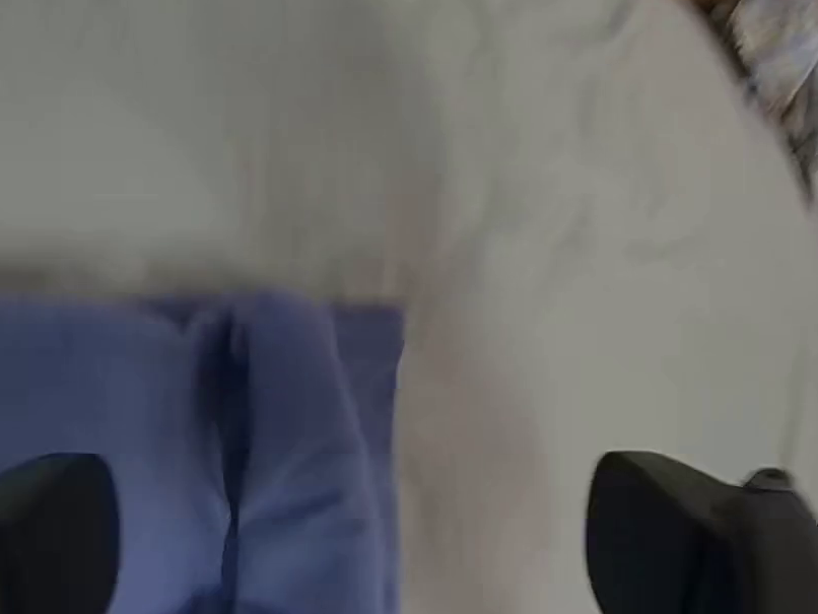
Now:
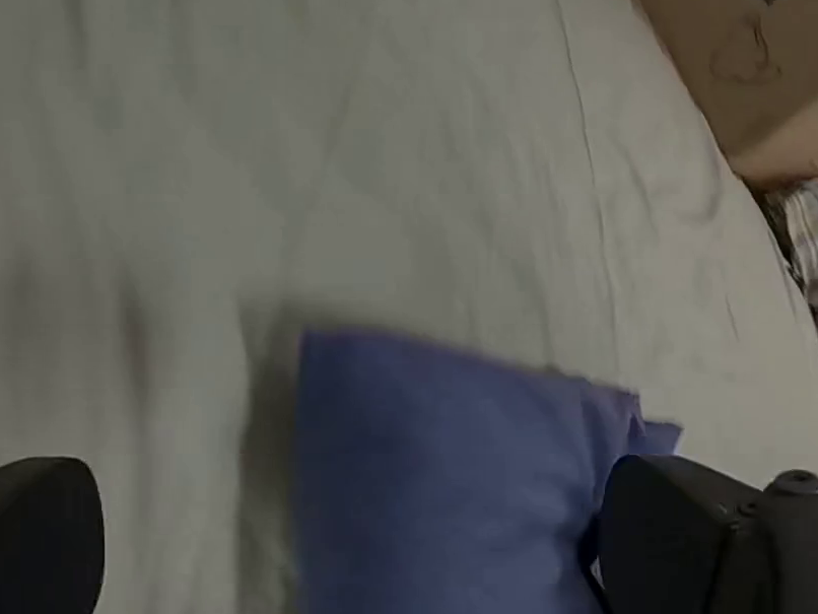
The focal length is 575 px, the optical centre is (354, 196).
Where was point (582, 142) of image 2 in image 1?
out of view
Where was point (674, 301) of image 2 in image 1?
[529, 146]
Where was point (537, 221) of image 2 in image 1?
[243, 65]
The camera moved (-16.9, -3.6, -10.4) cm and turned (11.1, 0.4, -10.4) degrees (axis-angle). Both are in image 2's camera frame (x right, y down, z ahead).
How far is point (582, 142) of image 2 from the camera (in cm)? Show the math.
Match in image 1: out of view, so can't triangulate
Depth ~ 47.4 cm
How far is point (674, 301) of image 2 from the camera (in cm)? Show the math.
Match in image 1: (529, 146)
Lens distortion: too large to triangulate
Depth ~ 42.9 cm
